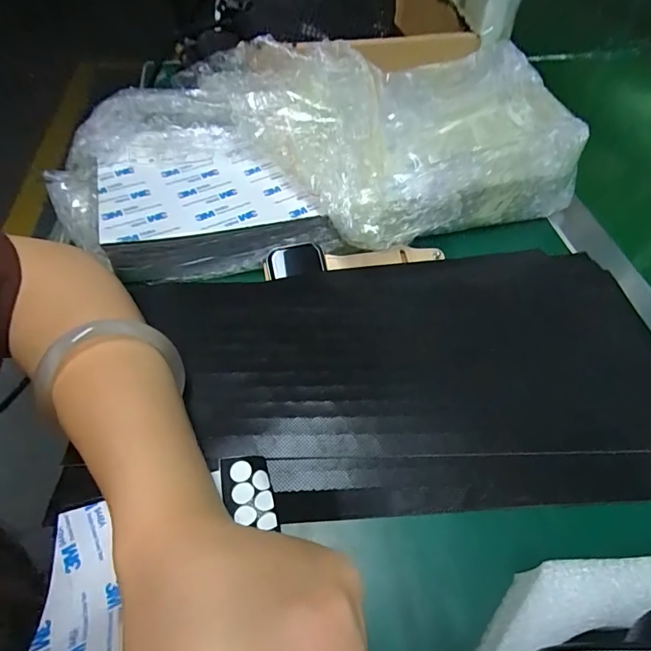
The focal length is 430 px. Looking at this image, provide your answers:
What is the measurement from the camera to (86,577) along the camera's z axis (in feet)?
0.614

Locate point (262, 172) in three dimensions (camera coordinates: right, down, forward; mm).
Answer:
(-45, -110, 326)

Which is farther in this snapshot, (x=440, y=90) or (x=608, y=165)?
(x=608, y=165)

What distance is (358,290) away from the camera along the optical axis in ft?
0.990

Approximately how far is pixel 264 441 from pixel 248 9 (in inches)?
13.31

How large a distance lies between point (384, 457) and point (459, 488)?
0.041 meters

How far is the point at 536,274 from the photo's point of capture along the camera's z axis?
311 millimetres

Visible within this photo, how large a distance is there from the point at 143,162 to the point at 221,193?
65 millimetres

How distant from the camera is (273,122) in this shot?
321 millimetres

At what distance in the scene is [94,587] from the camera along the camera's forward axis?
7.22 inches

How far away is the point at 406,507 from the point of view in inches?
8.29

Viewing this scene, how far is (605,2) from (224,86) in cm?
148.9

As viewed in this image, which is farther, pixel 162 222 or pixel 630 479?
pixel 162 222

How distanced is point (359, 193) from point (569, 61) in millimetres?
536

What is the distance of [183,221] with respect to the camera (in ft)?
0.964

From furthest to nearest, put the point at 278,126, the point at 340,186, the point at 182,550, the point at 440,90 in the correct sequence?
the point at 440,90 > the point at 278,126 > the point at 340,186 > the point at 182,550

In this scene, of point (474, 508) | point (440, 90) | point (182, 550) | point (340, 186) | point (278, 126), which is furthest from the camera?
point (440, 90)

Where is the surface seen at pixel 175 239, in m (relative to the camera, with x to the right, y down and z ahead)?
(-0.094, -0.053, 0.285)

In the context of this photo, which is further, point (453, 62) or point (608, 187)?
point (608, 187)

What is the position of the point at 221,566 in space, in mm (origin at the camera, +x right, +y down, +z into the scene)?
(-31, 71, 125)

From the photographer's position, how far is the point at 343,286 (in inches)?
11.87

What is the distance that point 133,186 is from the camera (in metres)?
0.313

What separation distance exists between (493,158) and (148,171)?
0.794 feet
